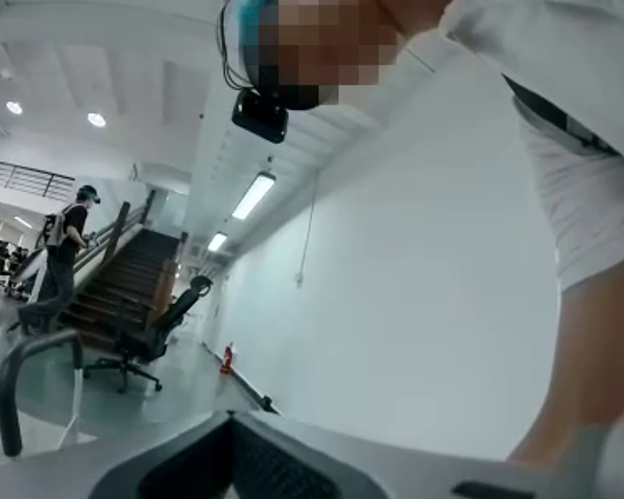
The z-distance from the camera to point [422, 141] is 155.7 cm.
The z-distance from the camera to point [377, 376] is 124.9 cm.
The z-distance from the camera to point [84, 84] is 357.4 cm.
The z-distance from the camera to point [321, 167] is 275.8 cm.
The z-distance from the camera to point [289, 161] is 271.9 cm.
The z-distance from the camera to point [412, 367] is 110.9 cm.
